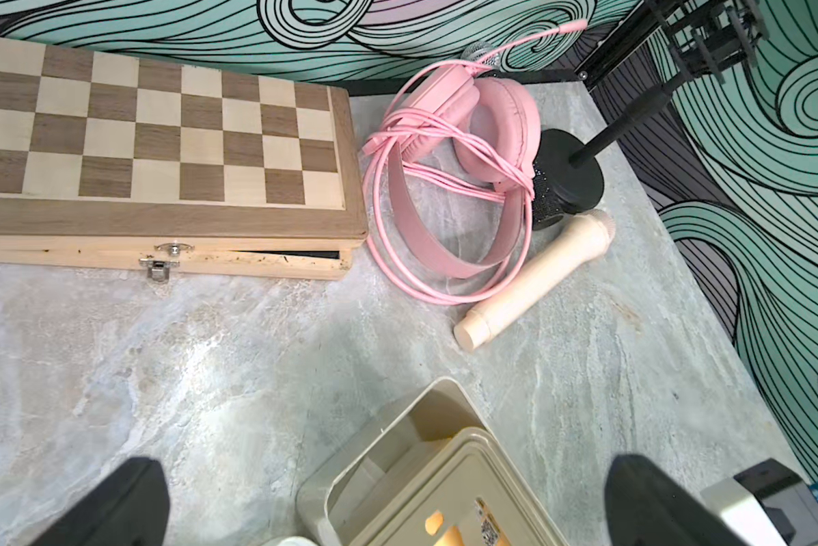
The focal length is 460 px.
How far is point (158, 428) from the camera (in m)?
0.308
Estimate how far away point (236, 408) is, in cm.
33.1
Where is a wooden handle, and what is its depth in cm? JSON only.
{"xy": [582, 242], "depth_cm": 47.8}
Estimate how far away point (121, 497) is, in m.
0.081
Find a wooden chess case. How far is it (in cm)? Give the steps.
Location: (40, 126)
Opposite edges: (129, 268), (156, 60)
Size in pixels = sqrt((156 - 129)^2 + (268 - 60)^2) = 210 px
Actual size ≈ 15.3 cm
Distance from the camera = focal length * actual size / size in pixels = 460 * 15.3 / 210 = 33.5 cm
